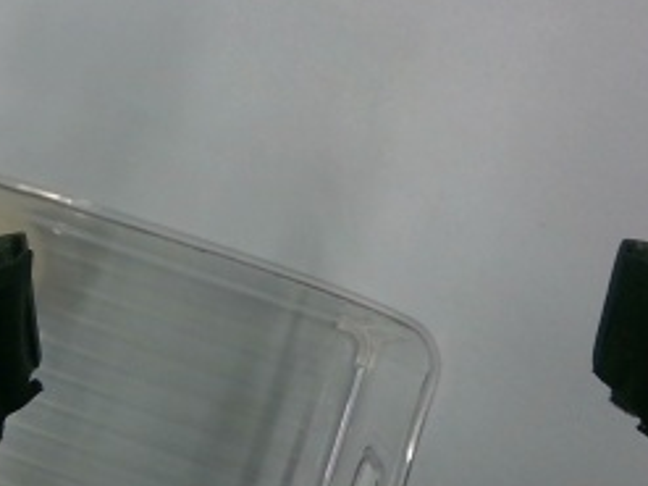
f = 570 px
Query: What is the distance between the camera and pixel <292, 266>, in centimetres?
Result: around 20.8 cm
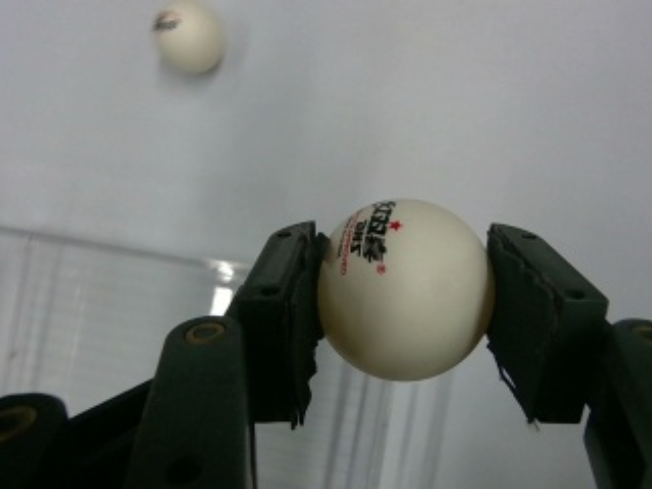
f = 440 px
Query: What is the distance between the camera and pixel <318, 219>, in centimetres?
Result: around 27.6 cm
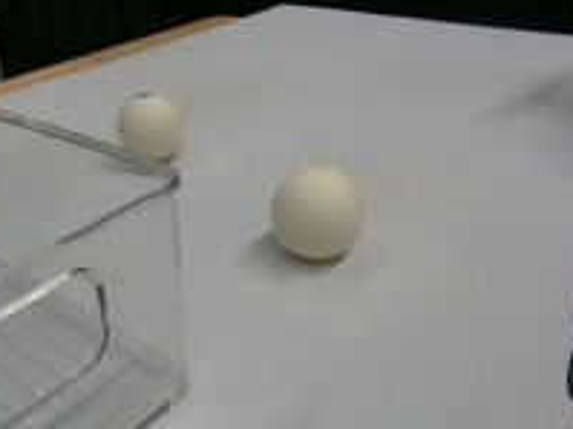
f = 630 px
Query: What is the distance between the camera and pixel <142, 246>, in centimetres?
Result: around 16.4 cm
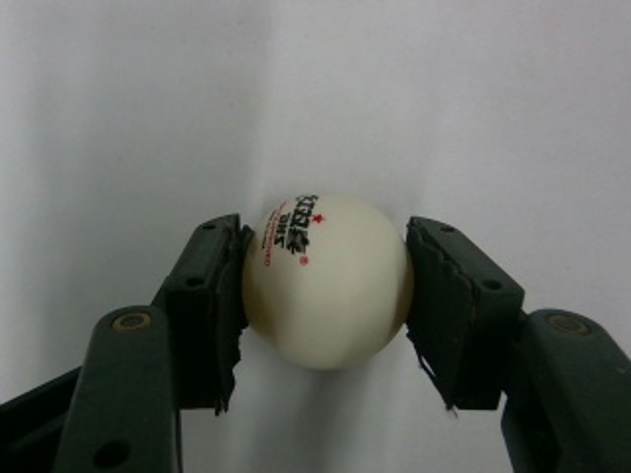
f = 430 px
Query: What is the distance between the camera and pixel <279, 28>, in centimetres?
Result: around 11.3 cm
